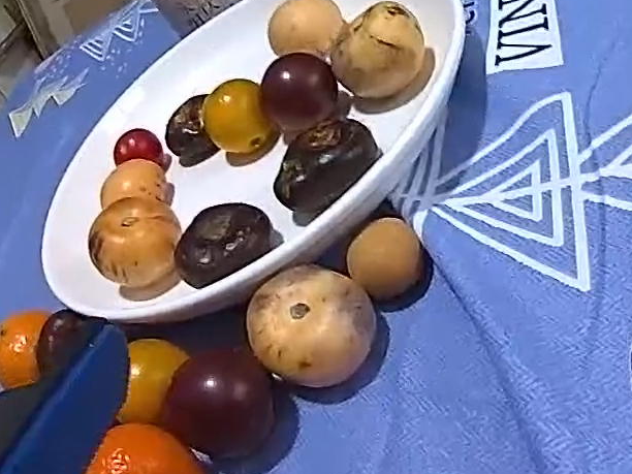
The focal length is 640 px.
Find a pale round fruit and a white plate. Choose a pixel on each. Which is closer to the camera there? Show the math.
Pale round fruit: pixel (313, 323), depth ≈ 20.1 cm
White plate: pixel (67, 241), depth ≈ 31.6 cm
Comparison: 20.1 < 31.6
Answer: pale round fruit
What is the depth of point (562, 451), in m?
0.146
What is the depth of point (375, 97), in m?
0.295
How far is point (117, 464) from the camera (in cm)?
17.3
